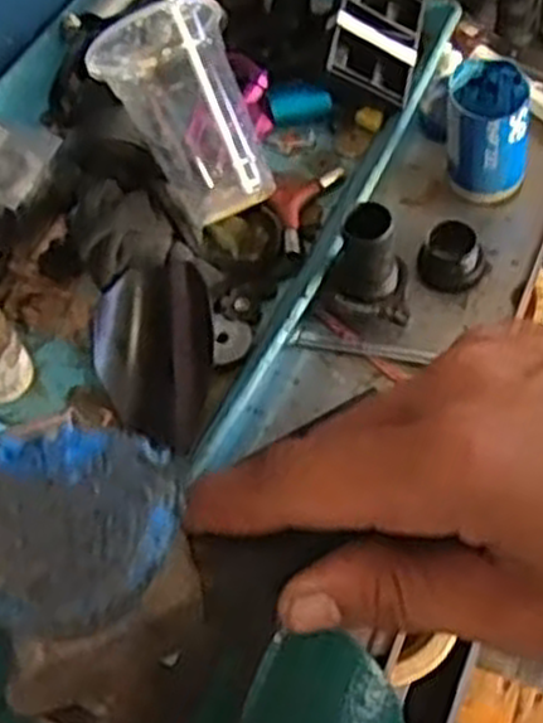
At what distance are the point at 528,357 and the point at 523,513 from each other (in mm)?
43

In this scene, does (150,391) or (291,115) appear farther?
(291,115)

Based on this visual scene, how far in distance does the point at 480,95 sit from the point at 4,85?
13.83 inches

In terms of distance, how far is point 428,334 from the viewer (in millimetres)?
616

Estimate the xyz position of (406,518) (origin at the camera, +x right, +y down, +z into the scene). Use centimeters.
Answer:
(3.2, 3.7, 23.8)

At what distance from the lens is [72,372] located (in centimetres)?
63.2

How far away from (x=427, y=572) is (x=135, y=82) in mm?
490

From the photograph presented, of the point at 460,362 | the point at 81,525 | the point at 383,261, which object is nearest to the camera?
the point at 81,525

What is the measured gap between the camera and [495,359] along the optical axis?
249 mm

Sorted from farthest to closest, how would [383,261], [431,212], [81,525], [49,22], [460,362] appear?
[49,22], [431,212], [383,261], [460,362], [81,525]

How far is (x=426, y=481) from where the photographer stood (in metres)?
0.233

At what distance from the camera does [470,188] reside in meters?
0.662

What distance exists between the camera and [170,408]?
0.604 meters

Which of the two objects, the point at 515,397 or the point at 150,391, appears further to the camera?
the point at 150,391

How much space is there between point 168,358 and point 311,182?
0.163 metres

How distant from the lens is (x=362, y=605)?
25.8 centimetres

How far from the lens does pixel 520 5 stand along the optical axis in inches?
28.09

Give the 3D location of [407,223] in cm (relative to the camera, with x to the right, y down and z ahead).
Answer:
(9.2, -9.3, 65.8)

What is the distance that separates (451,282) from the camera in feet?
2.047

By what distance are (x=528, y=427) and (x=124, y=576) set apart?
9.6cm

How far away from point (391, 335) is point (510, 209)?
0.136 meters

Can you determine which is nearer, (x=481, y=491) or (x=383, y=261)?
(x=481, y=491)

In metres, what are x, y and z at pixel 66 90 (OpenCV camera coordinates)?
(-0.153, -0.203, 0.741)
